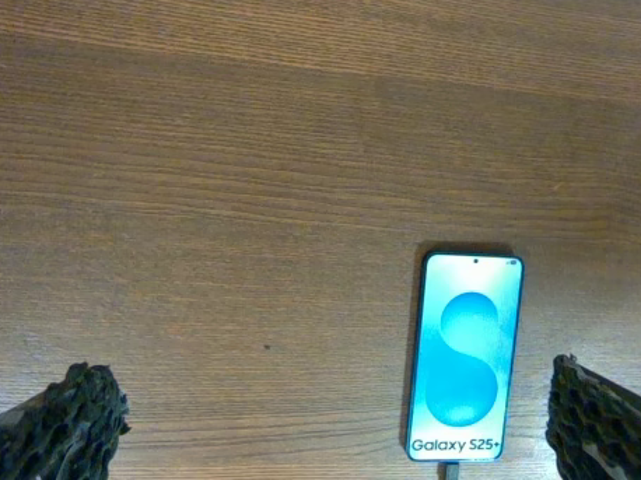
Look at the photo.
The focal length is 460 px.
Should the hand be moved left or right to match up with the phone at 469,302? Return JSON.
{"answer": "right"}
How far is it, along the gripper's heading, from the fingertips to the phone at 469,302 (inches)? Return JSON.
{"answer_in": 7.8}
